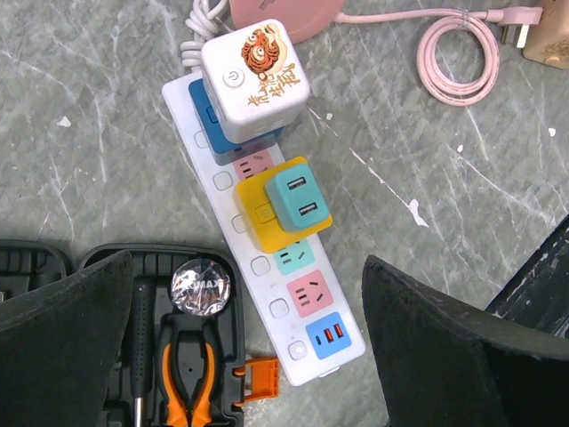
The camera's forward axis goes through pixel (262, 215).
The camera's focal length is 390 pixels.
- Output the position of the white power strip relative to the camera: x, y, z in centimetres, axes x right, y down, z forward.
= (3.8, 10.3, 34.8)
